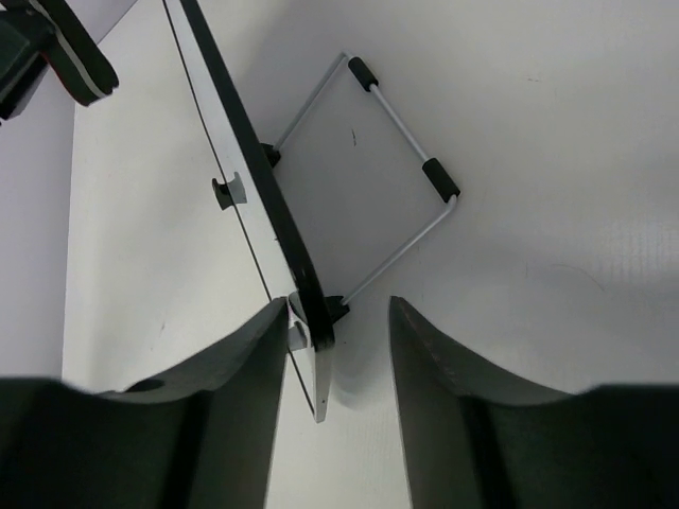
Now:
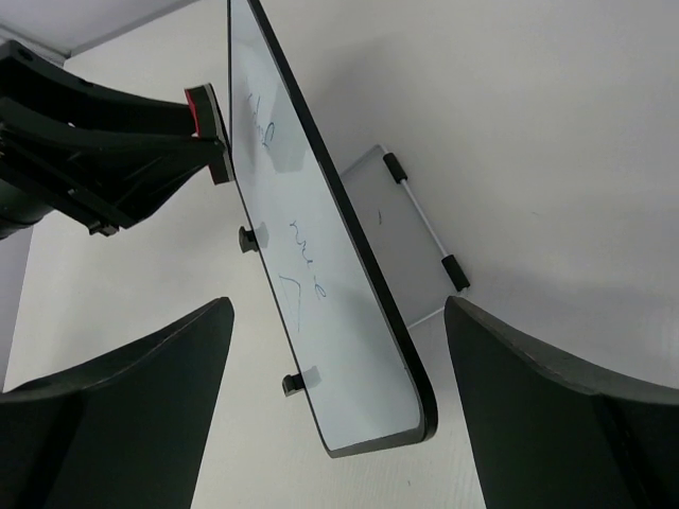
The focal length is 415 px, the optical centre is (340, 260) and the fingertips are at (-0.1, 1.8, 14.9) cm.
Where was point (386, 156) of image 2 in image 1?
[351, 62]
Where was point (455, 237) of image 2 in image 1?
[438, 136]
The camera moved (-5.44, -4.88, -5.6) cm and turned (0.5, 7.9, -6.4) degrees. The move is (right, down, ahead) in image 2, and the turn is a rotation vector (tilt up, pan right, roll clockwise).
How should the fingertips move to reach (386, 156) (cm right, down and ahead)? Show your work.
Same point in image 1: (351, 62)
Lens distortion: small
Without the rotation = (351, 62) rotated by (-0.5, -7.9, 6.4) degrees = (316, 65)
Parallax in y = 65 - 156 = -91 px
Pixels from centre = 65 - 260 = -195 px
Depth = (focal length * move down - pixels from centre * move ahead) / parallax = (415 * (-4.88) - (-195) * (-5.6)) / (-91) = (-2025.2 - 1092) / (-91) = -3117.2 / (-91) = 34.3 cm
Right of the camera = (x - centre x) * depth / focal length = (386 - 340) * 34.3 / 415 = 3.8 cm
Down from the camera = (y - centre y) * depth / focal length = (156 - 260) * 34.3 / 415 = -8.6 cm
From the fingertips = (right, down, depth) - fingertips = (3.8, -8.6, 34.3) - (-0.1, 1.8, 14.9) = (3.9, -10.4, 19.4) cm
Between the fingers? no
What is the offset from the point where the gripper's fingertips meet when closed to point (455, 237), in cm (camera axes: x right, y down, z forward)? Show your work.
Same point in image 1: (438, 136)
Lens distortion: small
Without the rotation = (438, 136) rotated by (-0.5, -7.9, 6.4) degrees = (392, 151)
Parallax in y = 151 - 237 = -86 px
Pixels from centre = 151 - 260 = -109 px
Depth = (focal length * move down - pixels from centre * move ahead) / parallax = (415 * (-4.88) - (-109) * (-5.6)) / (-86) = (-2025.2 - 610.4) / (-86) = -2635.6 / (-86) = 30.6 cm
Right of the camera = (x - centre x) * depth / focal length = (455 - 340) * 30.6 / 415 = 8.5 cm
Down from the camera = (y - centre y) * depth / focal length = (237 - 260) * 30.6 / 415 = -1.7 cm
From the fingertips = (right, down, depth) - fingertips = (8.5, -1.7, 30.6) - (-0.1, 1.8, 14.9) = (8.6, -3.5, 15.7) cm
Between the fingers? no
